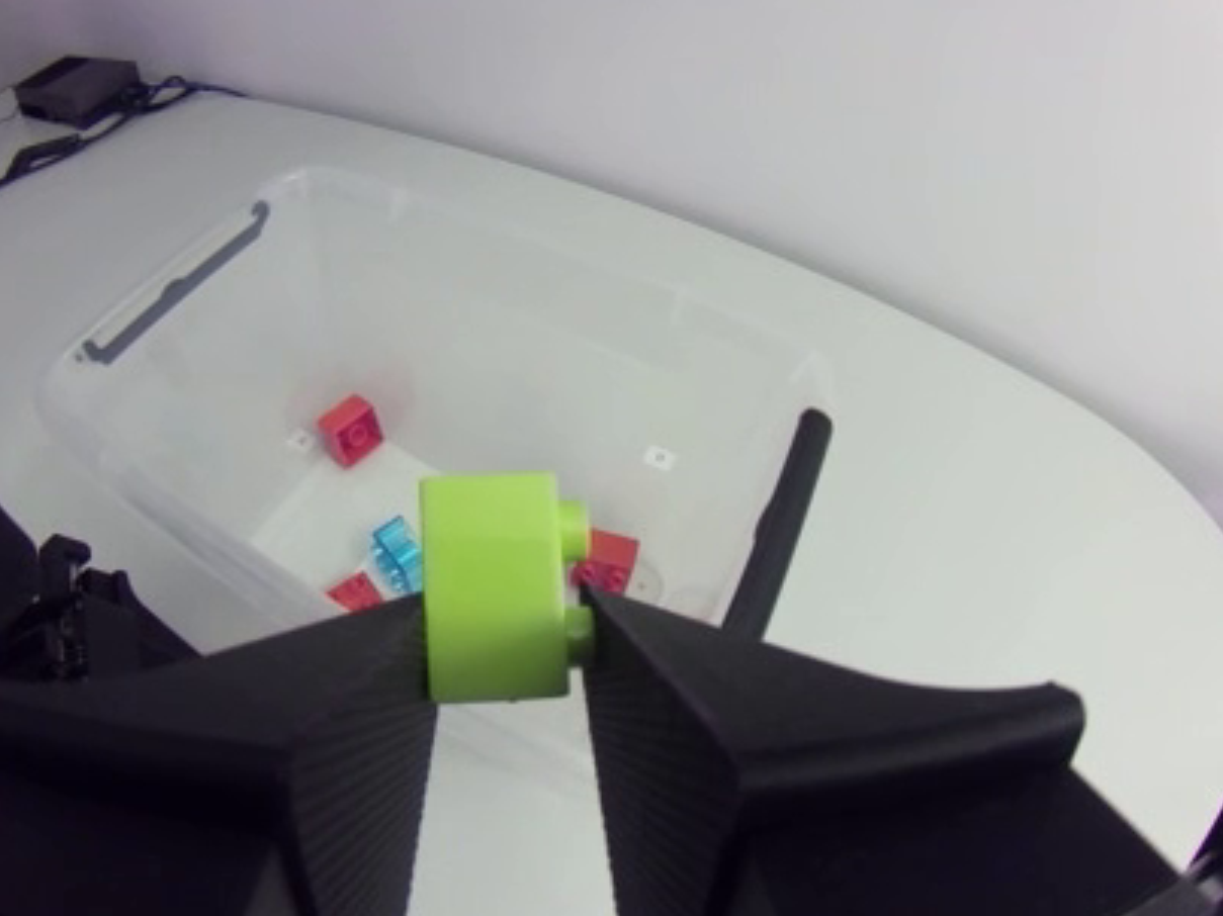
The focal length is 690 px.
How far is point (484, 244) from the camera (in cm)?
30.1
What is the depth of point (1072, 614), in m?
0.360
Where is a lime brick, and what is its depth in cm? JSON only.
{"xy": [499, 580], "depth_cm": 9.6}
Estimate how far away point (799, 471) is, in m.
0.213
